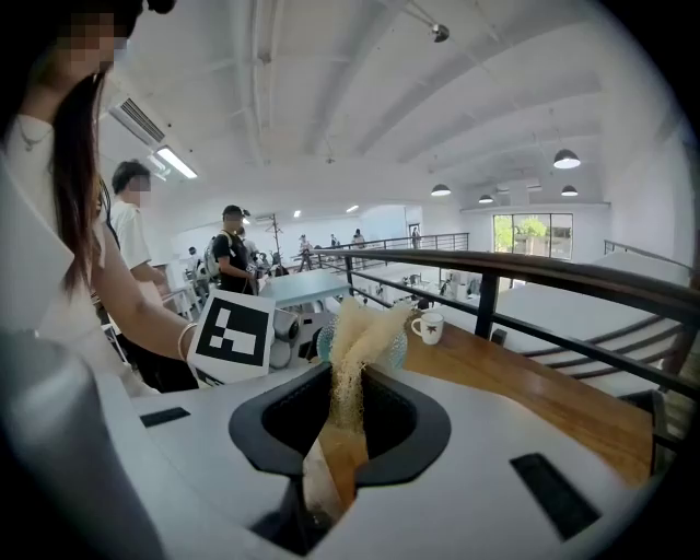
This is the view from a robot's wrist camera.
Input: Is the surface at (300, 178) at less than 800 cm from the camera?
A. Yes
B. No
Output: A
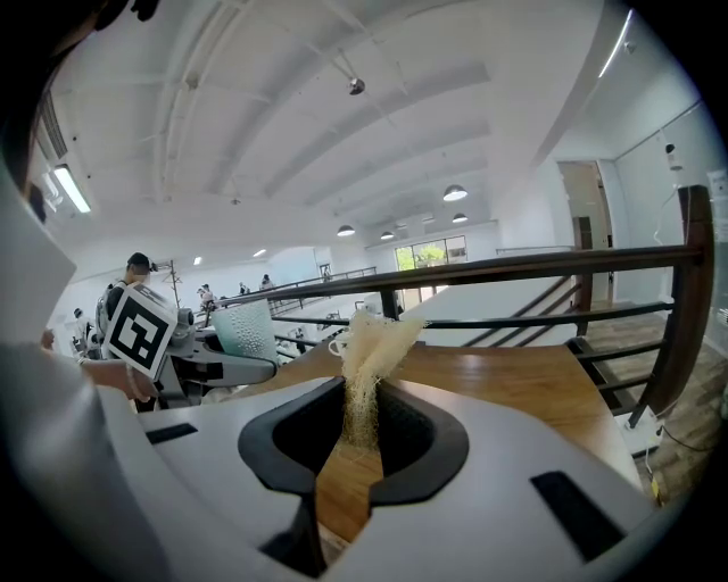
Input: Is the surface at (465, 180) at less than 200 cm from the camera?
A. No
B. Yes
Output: A
